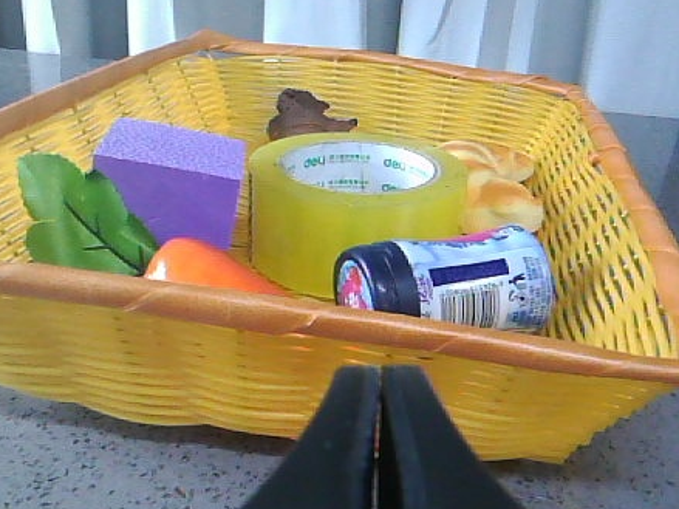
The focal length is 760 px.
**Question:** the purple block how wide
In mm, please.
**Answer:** 55

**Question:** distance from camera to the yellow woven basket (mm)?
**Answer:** 329

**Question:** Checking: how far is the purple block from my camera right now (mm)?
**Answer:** 319

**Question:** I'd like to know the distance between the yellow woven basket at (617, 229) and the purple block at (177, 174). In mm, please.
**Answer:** 189

